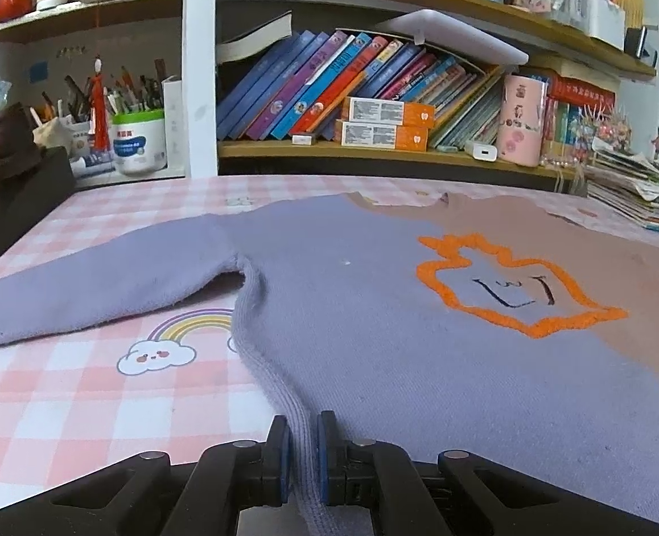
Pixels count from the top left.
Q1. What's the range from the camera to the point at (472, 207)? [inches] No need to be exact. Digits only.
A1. 18

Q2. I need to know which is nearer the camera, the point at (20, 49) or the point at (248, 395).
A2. point at (248, 395)

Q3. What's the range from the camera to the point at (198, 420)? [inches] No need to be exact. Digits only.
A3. 7

